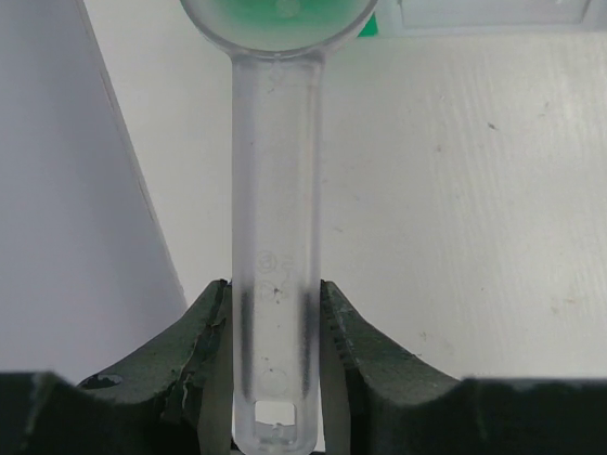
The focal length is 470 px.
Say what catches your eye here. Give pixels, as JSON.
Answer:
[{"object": "clear plastic scoop", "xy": [276, 184]}]

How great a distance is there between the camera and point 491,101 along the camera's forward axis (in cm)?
30.7

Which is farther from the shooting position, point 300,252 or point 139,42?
point 139,42

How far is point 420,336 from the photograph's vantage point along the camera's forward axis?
0.38 metres

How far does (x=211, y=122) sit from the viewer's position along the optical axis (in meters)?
0.39

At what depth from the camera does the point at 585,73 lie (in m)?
0.28

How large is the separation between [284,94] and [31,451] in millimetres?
108

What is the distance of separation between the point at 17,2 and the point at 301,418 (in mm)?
439

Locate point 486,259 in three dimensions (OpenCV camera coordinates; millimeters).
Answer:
(130, 23, 339)

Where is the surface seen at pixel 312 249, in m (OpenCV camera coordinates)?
(0.002, 0.006, 0.130)

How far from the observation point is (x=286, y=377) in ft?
0.42

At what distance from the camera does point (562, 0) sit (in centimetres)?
24.3

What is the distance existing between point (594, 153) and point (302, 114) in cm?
24.5

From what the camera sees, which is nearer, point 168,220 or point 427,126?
point 427,126

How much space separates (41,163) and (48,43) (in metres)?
0.11

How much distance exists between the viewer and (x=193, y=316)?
106 millimetres

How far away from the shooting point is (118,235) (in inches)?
17.98

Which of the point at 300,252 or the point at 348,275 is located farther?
the point at 348,275
